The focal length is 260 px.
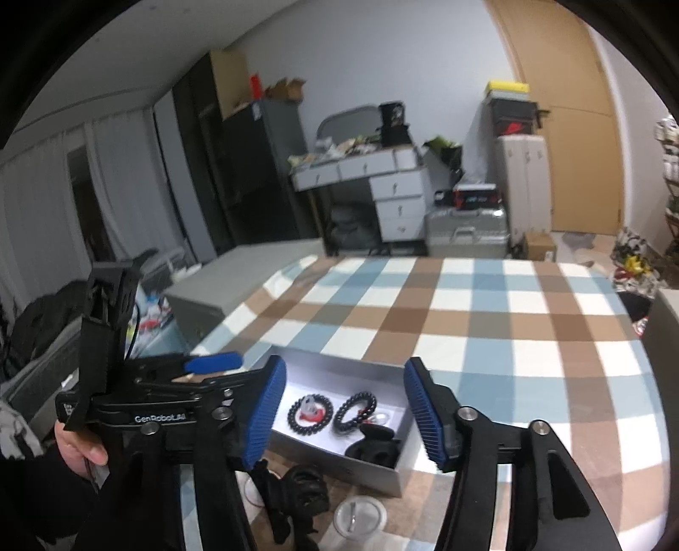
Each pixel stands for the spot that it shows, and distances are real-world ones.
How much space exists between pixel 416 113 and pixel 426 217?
3.211 ft

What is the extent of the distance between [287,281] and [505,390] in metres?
0.49

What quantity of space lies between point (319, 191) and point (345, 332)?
1.96 metres

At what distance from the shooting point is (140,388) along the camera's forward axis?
131 mm

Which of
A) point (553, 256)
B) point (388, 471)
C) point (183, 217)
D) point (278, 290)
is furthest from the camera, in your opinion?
point (183, 217)

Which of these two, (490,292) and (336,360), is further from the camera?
(490,292)

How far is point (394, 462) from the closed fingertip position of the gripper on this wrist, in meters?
0.11

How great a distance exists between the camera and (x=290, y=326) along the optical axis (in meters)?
0.44

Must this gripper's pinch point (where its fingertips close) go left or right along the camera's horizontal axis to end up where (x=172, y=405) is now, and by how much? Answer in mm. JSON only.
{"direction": "left", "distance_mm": 104}

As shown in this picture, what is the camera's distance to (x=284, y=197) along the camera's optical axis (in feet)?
6.34

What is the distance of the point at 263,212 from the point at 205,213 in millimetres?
962

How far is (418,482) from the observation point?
0.17m

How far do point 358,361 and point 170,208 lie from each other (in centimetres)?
347.1

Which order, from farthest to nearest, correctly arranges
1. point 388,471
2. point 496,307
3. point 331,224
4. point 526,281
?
point 331,224, point 526,281, point 496,307, point 388,471

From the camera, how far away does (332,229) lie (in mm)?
2086

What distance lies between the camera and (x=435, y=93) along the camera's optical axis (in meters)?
1.45

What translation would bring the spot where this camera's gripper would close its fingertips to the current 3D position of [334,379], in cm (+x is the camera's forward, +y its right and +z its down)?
(14.0, -1.4, 5.5)

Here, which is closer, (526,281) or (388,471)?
(388,471)

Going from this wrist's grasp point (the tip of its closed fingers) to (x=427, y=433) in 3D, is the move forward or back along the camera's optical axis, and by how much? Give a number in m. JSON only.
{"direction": "back", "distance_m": 0.050}

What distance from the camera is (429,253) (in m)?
1.45

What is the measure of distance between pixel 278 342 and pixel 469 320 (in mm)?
293

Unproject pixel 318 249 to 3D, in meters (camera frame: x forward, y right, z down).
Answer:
(0.712, -0.078, -0.124)

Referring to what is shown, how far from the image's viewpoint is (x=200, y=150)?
209.7cm

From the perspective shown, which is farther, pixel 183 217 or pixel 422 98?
pixel 183 217

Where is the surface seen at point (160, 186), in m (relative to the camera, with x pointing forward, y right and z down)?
(2.494, -2.355, -1.366)

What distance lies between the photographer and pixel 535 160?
3.436ft

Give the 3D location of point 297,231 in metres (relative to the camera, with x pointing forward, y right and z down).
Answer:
(2.053, -0.394, -0.504)
